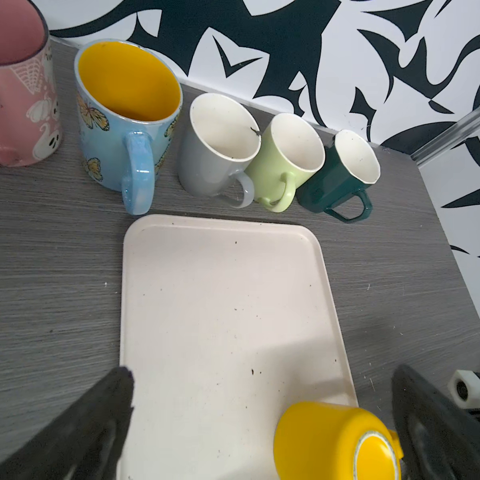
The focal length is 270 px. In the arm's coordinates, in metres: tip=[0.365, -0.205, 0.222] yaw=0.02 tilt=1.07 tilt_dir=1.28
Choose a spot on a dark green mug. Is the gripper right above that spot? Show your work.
Dark green mug: pixel (349, 172)
Where the gripper would land: (150, 390)
Offset right in the picture ≈ 0.183 m
Offset up in the picture ≈ 0.229 m
Picture right, in the arm's axes = (cos(yaw), sin(yaw)) = (cos(0.02), sin(0.02)) = (1.000, 0.020)
Picture up, in the arm's axes = (-sin(yaw), cos(yaw)) = (-0.020, 1.000)
Move = offset right × picture right + offset up × picture up = 0.183 × (1.000, 0.020) + 0.229 × (-0.020, 1.000) = (0.178, 0.233) m
New position = tip + move = (0.365, -0.205) + (0.178, 0.233) = (0.543, 0.028) m
Distance to move = √(0.178² + 0.233²) = 0.293 m
Lined up (within 0.02 m)? 0.293 ≥ 0.02, so no
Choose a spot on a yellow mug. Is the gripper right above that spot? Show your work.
Yellow mug: pixel (333, 442)
Where the gripper would land: (150, 390)
Offset right in the picture ≈ 0.139 m
Offset up in the picture ≈ -0.037 m
Picture right, in the arm's axes = (cos(yaw), sin(yaw)) = (cos(0.02), sin(0.02)) = (1.000, 0.020)
Picture up, in the arm's axes = (-sin(yaw), cos(yaw)) = (-0.020, 1.000)
Move = offset right × picture right + offset up × picture up = 0.139 × (1.000, 0.020) + (-0.037) × (-0.020, 1.000) = (0.140, -0.034) m
New position = tip + move = (0.365, -0.205) + (0.140, -0.034) = (0.505, -0.239) m
Distance to move = √(0.140² + (-0.034)²) = 0.144 m
Lined up (within 0.02 m)? 0.144 ≥ 0.02, so no
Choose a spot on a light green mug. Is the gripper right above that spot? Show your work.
Light green mug: pixel (285, 169)
Where the gripper would land: (150, 390)
Offset right in the picture ≈ 0.097 m
Offset up in the picture ≈ 0.215 m
Picture right, in the arm's axes = (cos(yaw), sin(yaw)) = (cos(0.02), sin(0.02)) = (1.000, 0.020)
Picture up, in the arm's axes = (-sin(yaw), cos(yaw)) = (-0.020, 1.000)
Move = offset right × picture right + offset up × picture up = 0.097 × (1.000, 0.020) + 0.215 × (-0.020, 1.000) = (0.093, 0.217) m
New position = tip + move = (0.365, -0.205) + (0.093, 0.217) = (0.458, 0.012) m
Distance to move = √(0.093² + 0.217²) = 0.236 m
Lined up (within 0.02 m)? 0.236 ≥ 0.02, so no
